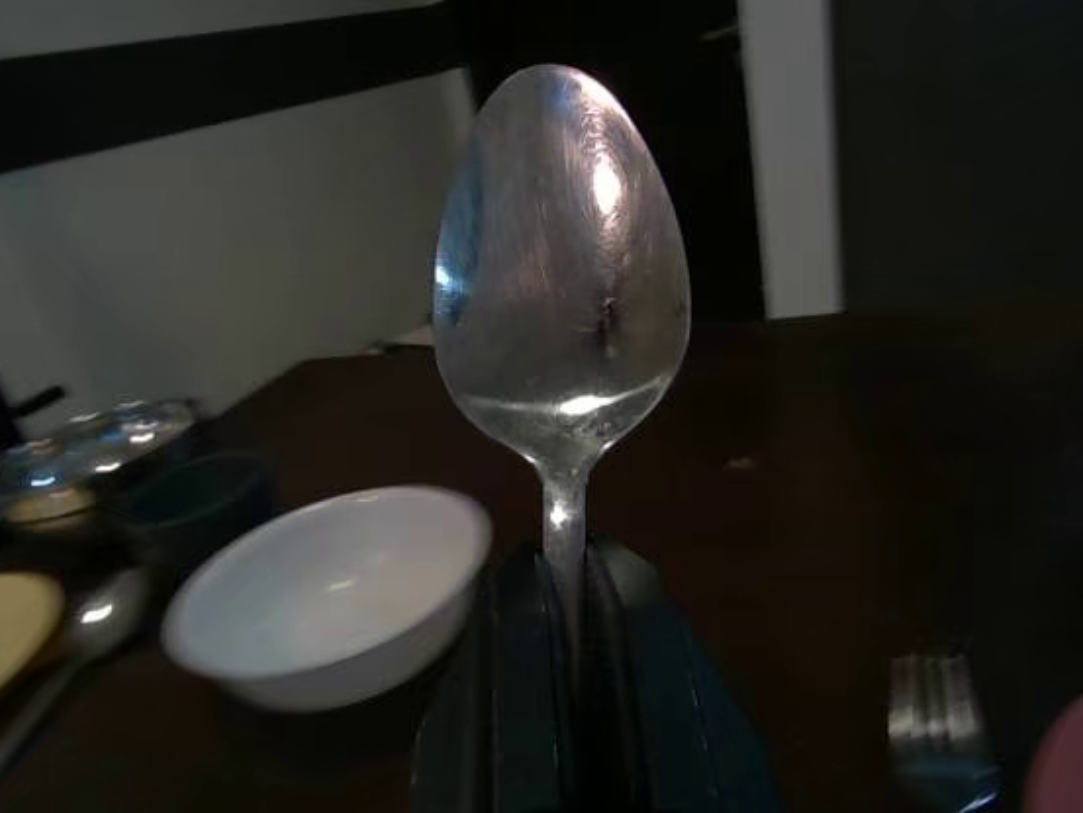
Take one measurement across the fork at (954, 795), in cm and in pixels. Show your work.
Real span ≈ 2.4 cm
Endpoints: (924, 804), (998, 783)
Span in pixels = √((998 - 924)² + (804 - 783)²) = 77 px
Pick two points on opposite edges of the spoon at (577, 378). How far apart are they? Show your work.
Real span ≈ 3.8 cm
Endpoints: (443, 378), (672, 378)
Span in pixels = 672 - 443 = 229 px
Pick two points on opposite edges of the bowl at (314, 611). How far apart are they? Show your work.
Real span ≈ 15.1 cm
Endpoints: (187, 668), (490, 534)
Span in pixels = √((490 - 187)² + (668 - 534)²) = 331 px
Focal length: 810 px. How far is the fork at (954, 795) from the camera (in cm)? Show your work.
Distance from the camera = focal length · real span / span in pixels = 810 · 2.4 / 77 = 25.2 cm
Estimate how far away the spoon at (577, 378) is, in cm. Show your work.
Distance from the camera = focal length · real span / span in pixels = 810 · 3.8 / 229 = 13.4 cm
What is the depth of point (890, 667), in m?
0.319
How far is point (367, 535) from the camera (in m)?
0.449
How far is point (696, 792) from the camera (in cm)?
6.6
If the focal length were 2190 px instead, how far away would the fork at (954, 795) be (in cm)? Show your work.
Distance from the camera = focal length · real span / span in pixels = 2190 · 2.4 / 77 = 68.3 cm
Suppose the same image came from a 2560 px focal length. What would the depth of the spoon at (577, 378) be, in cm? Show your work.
Distance from the camera = focal length · real span / span in pixels = 2560 · 3.8 / 229 = 42.5 cm
